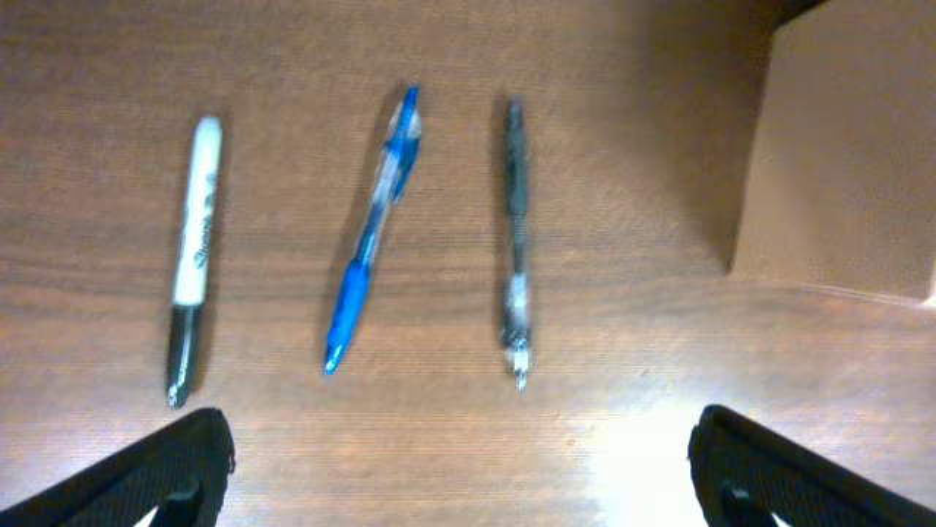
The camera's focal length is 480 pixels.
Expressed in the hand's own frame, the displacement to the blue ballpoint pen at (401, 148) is 3.2 centimetres left, 2.2 centimetres up and 15.7 centimetres forward.
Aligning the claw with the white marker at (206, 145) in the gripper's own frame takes 12.0 centimetres left and 2.6 centimetres up.
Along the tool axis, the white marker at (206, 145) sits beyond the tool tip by 14.7 centimetres.
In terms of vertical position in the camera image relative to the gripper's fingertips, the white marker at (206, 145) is further up.
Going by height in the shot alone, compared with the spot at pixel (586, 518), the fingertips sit higher.
